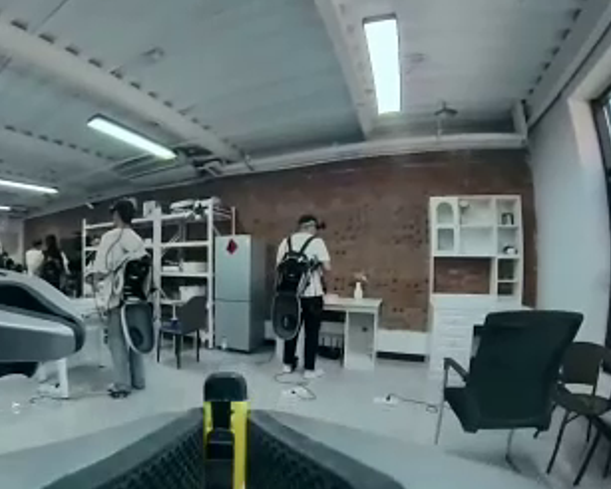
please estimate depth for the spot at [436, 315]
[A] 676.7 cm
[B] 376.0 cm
[B] 376.0 cm

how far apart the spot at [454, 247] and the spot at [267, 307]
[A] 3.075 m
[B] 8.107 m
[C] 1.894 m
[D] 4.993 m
[A] 3.075 m

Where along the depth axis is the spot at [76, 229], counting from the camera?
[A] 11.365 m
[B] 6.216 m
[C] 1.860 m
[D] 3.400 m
[B] 6.216 m

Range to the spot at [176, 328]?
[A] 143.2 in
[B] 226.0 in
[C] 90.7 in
[A] 143.2 in

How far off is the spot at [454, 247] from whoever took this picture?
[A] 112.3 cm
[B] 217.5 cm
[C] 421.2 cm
[C] 421.2 cm

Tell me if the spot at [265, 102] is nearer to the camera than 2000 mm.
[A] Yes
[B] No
[B] No

